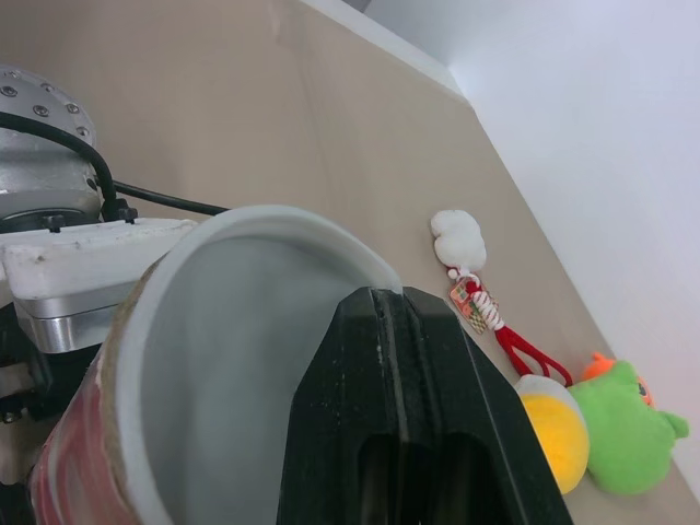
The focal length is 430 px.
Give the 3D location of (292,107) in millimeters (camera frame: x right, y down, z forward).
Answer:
(-56, -149, 411)

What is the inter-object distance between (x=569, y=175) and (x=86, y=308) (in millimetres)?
624

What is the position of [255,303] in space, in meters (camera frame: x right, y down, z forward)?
(-0.022, 0.009, 0.099)

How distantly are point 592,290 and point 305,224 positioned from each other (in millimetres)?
559

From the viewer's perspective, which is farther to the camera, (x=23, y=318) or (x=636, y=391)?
(x=636, y=391)

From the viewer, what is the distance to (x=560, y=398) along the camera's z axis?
314mm

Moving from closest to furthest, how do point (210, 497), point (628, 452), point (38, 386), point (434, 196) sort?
point (210, 497) → point (38, 386) → point (628, 452) → point (434, 196)

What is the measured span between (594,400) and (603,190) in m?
0.322

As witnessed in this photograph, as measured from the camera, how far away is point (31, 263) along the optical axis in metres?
0.115

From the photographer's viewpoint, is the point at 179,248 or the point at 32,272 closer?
the point at 179,248

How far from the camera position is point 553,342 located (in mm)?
450

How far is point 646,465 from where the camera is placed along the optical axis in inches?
13.32

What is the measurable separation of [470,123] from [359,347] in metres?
0.716

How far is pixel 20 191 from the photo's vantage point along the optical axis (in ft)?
0.481

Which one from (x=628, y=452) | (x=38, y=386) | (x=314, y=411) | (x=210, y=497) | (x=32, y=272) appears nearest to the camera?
(x=314, y=411)

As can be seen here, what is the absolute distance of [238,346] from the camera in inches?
3.83

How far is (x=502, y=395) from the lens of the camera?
64 millimetres

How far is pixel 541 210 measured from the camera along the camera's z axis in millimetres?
625

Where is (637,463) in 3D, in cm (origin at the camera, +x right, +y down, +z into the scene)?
(22.8, 15.8, 33.8)

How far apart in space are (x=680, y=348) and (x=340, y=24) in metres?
0.592

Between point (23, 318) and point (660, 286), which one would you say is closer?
point (23, 318)

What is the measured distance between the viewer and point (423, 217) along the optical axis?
1.440ft

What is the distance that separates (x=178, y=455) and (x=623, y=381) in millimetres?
387
